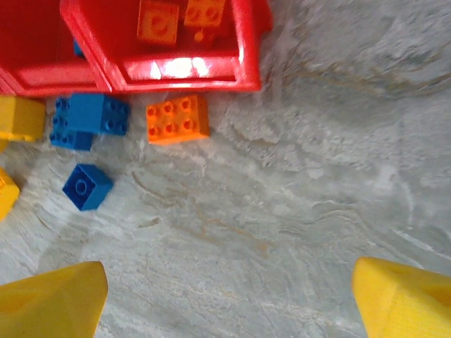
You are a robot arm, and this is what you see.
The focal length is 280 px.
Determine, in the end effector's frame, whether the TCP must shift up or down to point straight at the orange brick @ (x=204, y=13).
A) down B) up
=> B
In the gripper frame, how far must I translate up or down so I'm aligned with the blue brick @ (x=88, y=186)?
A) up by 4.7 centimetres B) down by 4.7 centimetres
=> B
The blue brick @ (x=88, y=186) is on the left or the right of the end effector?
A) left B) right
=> A
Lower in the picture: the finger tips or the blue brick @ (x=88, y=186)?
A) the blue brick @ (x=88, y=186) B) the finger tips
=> B
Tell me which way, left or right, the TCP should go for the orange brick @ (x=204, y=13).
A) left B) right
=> A
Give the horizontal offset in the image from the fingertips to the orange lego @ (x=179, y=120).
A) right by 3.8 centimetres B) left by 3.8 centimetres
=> B
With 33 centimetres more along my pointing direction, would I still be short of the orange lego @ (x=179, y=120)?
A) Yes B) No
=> B
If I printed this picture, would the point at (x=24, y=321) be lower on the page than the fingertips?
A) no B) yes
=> B
